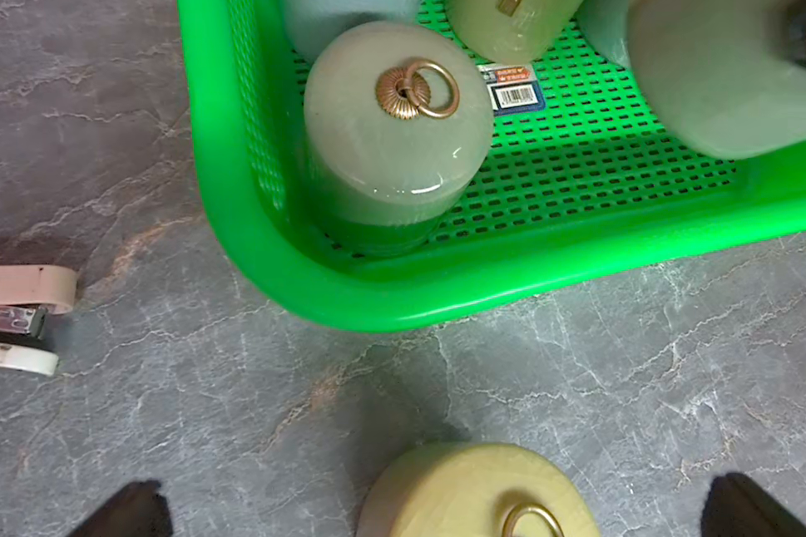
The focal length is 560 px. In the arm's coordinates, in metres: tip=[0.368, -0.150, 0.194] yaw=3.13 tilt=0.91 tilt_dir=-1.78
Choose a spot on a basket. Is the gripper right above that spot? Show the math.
Basket: at (588, 199)
Spot straight below the gripper: (339, 474)
Offset right in the image ≈ 0.140 m
Offset up in the image ≈ 0.139 m
Image right, in the arm's axes = (cos(yaw), sin(yaw)) = (cos(3.13), sin(3.13)) = (-1.000, 0.012)
Image up, in the arm's axes = (-sin(yaw), cos(yaw)) = (-0.012, -1.000)
Move = offset right × image right + offset up × image up = 0.140 × (-1.000, 0.012) + 0.139 × (-0.012, -1.000) = (-0.142, -0.137) m
New position = tip + move = (0.368, -0.150) + (-0.142, -0.137) = (0.226, -0.287) m
Distance to move = √((-0.142)² + (-0.137)²) = 0.197 m
Lined up (within 0.02 m)? 0.197 ≥ 0.02, so no
